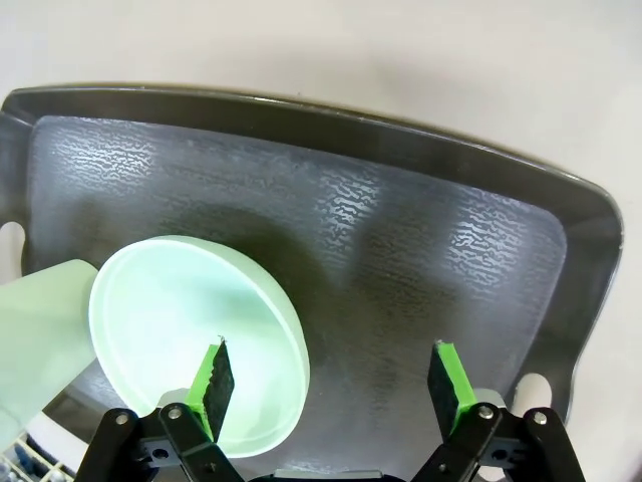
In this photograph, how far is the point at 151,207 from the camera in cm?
19.1

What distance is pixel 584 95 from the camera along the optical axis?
0.444 feet

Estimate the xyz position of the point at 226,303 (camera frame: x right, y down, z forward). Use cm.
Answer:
(-4.6, 2.6, 16.9)

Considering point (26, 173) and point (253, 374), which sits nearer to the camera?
point (253, 374)

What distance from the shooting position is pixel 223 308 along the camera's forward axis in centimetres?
17.0

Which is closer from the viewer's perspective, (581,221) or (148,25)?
(581,221)

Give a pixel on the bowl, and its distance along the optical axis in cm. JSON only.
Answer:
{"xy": [196, 336], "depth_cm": 17.6}

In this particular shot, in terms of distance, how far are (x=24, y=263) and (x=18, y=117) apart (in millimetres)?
118

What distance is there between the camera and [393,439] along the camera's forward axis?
204 mm

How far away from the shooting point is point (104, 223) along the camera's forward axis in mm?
201

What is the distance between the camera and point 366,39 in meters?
0.151

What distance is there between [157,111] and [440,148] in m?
0.137

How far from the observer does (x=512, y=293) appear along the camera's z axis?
0.545ft

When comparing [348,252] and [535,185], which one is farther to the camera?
[348,252]

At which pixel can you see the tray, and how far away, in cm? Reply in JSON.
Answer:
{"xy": [401, 252], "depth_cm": 17.2}

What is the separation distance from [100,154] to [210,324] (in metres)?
0.125

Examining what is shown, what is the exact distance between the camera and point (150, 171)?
0.185 meters

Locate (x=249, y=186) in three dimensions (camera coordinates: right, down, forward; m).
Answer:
(-0.036, -0.031, 0.177)

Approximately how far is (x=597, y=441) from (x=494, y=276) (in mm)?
173
